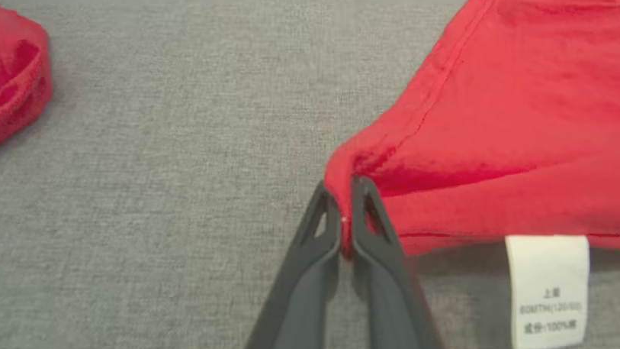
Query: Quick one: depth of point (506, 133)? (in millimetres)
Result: About 157 mm.
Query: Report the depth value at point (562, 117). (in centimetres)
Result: About 16.8 cm.
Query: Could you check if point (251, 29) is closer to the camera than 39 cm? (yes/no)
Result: Yes.
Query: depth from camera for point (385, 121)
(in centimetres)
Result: About 16.4 cm.
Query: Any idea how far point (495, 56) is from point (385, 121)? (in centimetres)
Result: About 8.8 cm.
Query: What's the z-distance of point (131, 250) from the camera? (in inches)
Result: About 5.3 in.
